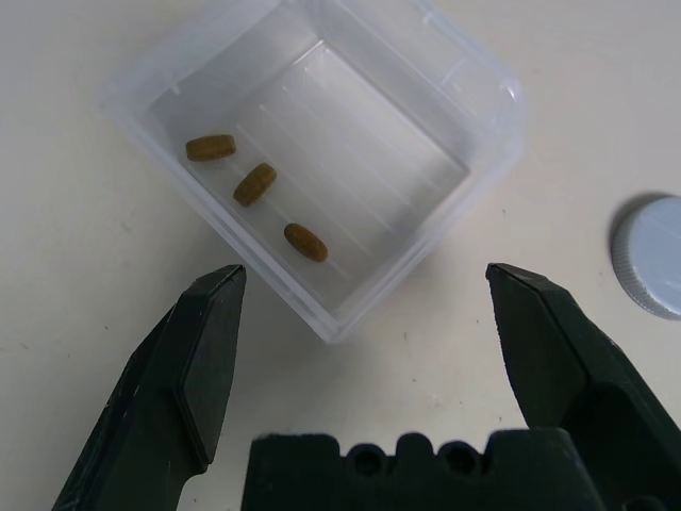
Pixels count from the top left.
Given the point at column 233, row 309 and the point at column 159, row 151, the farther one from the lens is the point at column 159, row 151.
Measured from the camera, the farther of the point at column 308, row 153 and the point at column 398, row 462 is the point at column 308, row 153.
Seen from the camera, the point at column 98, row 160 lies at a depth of 17.2 cm.
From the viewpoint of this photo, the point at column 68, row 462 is 14.4 cm away.
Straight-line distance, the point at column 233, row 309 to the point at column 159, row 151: 9.0 cm.
